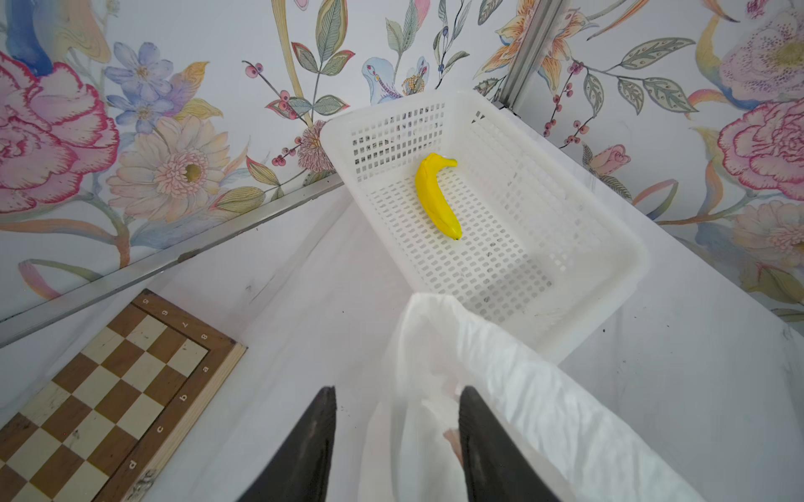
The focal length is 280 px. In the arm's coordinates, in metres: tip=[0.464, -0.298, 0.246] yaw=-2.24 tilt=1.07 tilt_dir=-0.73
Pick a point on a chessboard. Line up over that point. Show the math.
Chessboard: at (109, 391)
Where the gripper would land: (370, 437)
Error right in the image ≈ -0.238 m
Error up in the image ≈ 0.033 m
Image right, in the arm's axes = (cos(yaw), sin(yaw)) = (cos(-2.24), sin(-2.24)) = (-0.620, -0.784)
Image up, in the arm's axes = (-sin(yaw), cos(yaw)) = (0.784, -0.620)
Move = error right × image right + error up × image up = -0.238 × (-0.620, -0.784) + 0.033 × (0.784, -0.620) = (0.173, 0.166) m
Goal = tip + move = (0.464, -0.298) + (0.173, 0.166) = (0.637, -0.132) m
Distance to move = √(0.173² + 0.166²) = 0.240 m
Lined up before the move (within 0.02 m)? 0.240 ≥ 0.02, so no
